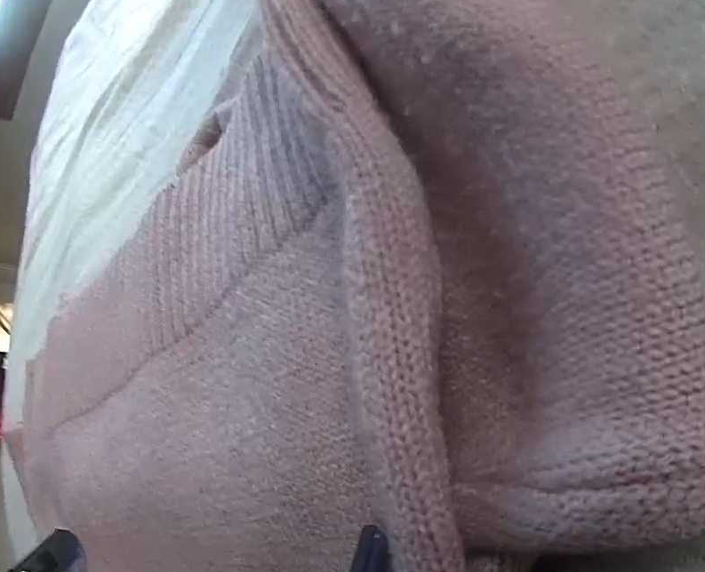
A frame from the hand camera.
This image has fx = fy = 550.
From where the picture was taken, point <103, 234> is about 37.3 centimeters away.
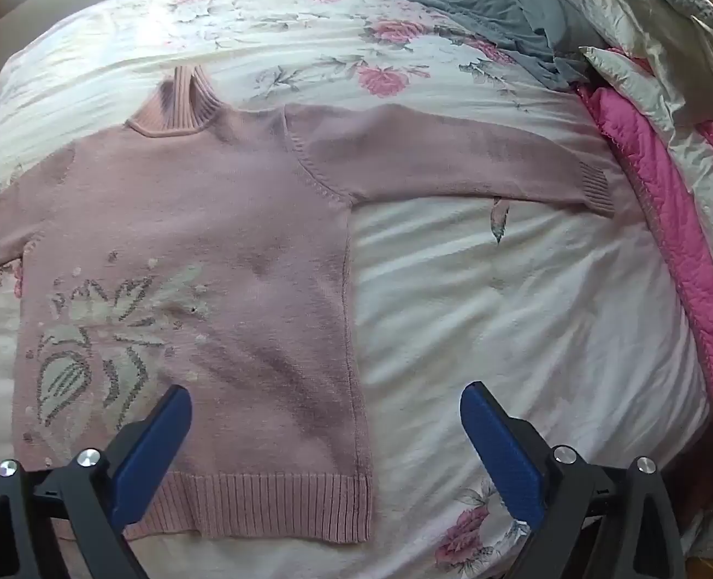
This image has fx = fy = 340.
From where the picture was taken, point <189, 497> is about 25.7 centimeters away.
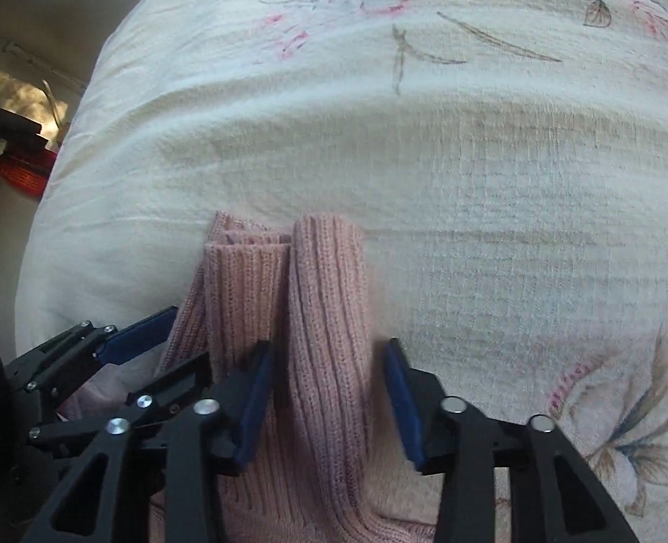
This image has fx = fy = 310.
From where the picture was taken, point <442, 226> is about 11.0 centimeters away.
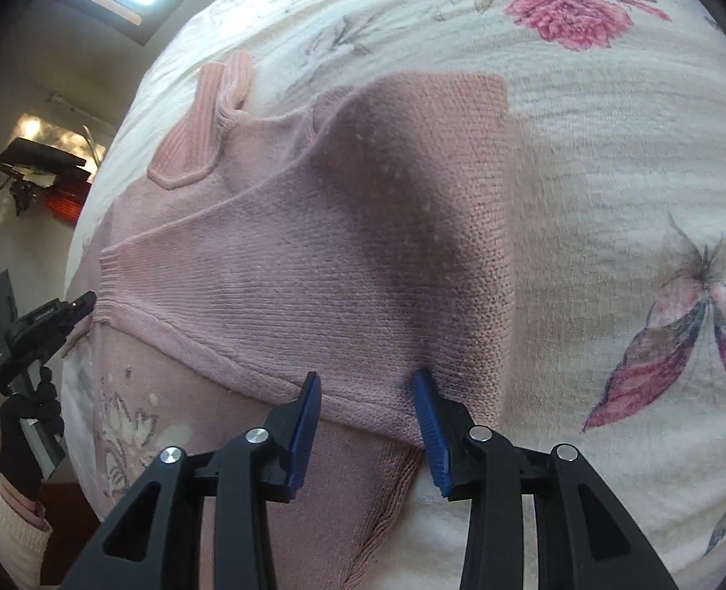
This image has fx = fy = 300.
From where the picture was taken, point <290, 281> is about 14.8 centimeters away.
